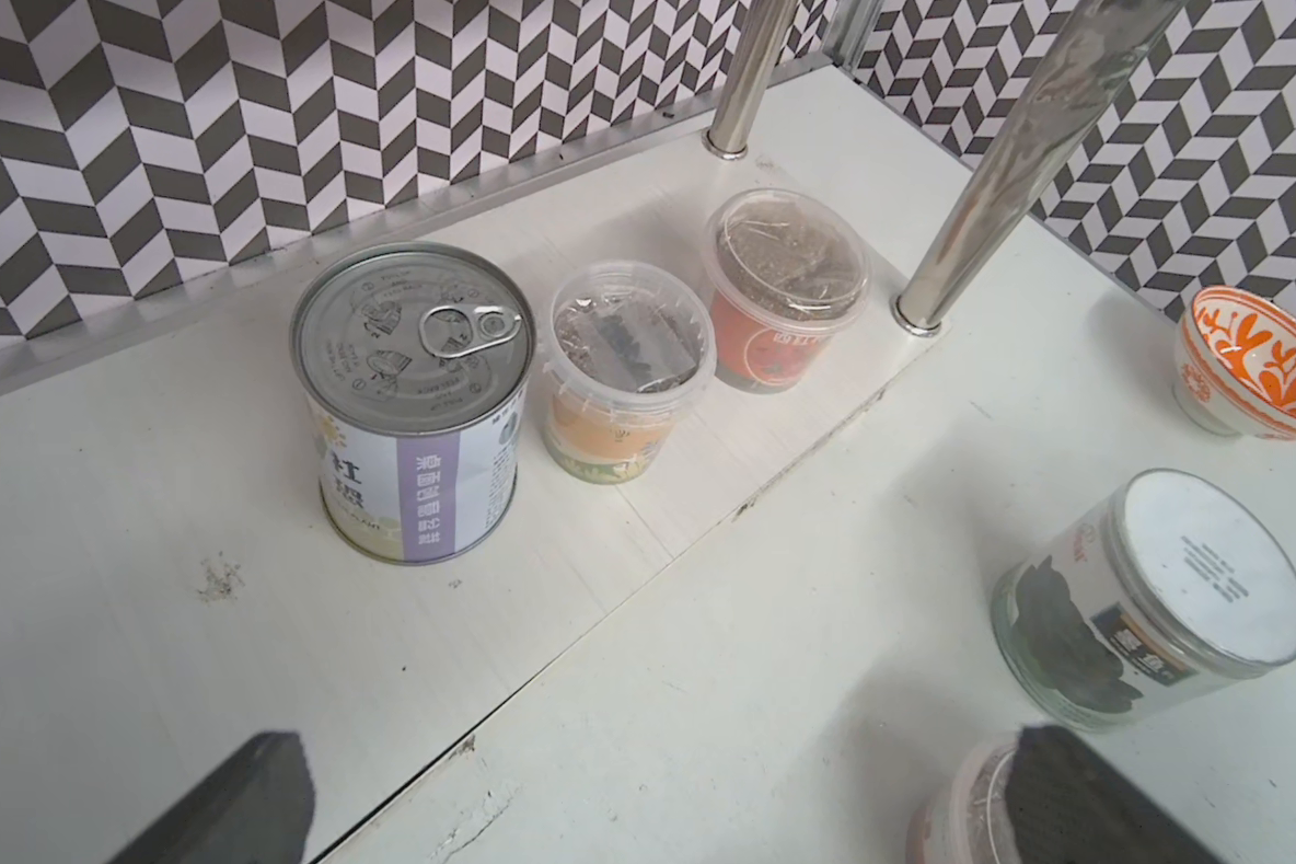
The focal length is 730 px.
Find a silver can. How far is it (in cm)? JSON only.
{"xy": [412, 325], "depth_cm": 23.5}
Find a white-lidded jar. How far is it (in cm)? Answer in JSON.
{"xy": [1156, 608], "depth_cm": 30.4}
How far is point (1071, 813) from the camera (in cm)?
7.7
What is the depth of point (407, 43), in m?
0.407
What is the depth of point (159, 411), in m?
0.281
